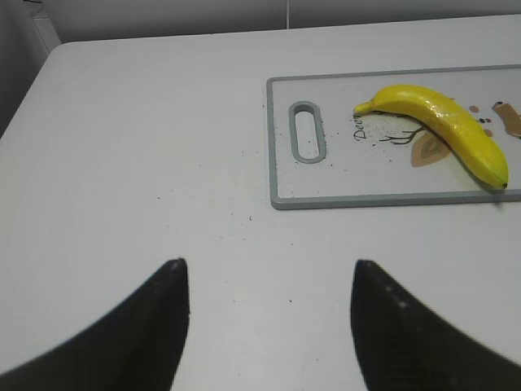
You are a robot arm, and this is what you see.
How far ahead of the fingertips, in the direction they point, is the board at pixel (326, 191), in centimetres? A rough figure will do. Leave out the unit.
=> 30
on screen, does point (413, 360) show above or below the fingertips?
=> below
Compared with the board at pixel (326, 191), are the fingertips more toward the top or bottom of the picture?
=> bottom
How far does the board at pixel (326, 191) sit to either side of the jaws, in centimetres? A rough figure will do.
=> right 6
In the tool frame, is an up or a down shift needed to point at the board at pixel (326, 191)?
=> down
